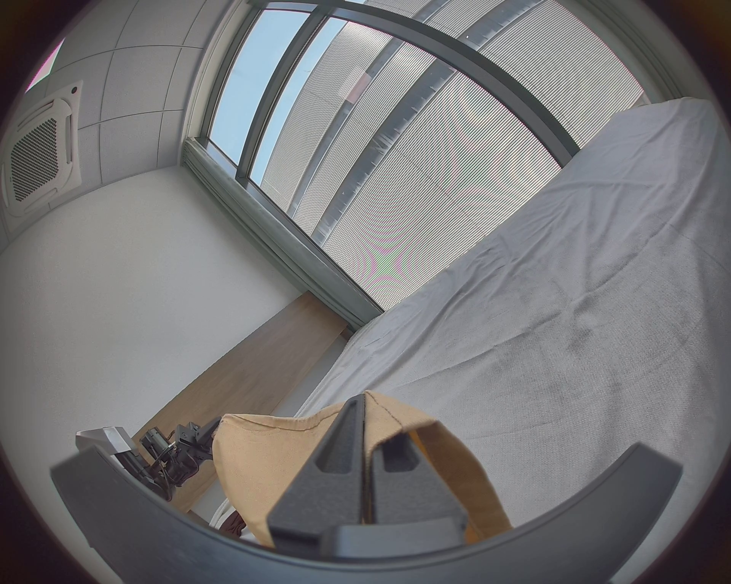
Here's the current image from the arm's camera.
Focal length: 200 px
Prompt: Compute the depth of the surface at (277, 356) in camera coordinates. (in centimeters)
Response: Around 102.6 centimeters.

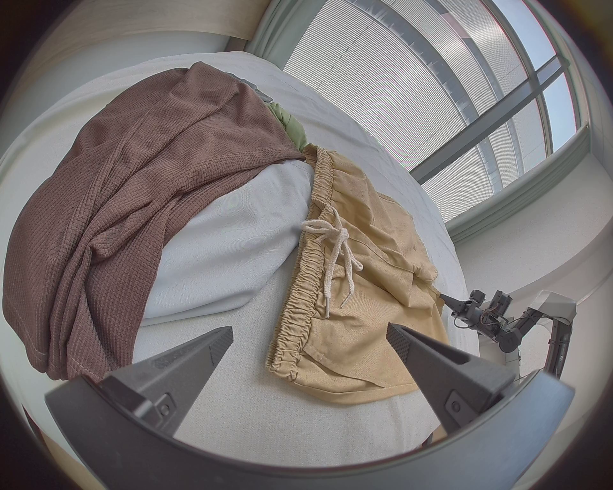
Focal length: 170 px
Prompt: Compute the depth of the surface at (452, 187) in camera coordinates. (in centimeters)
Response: Around 116.5 centimeters.

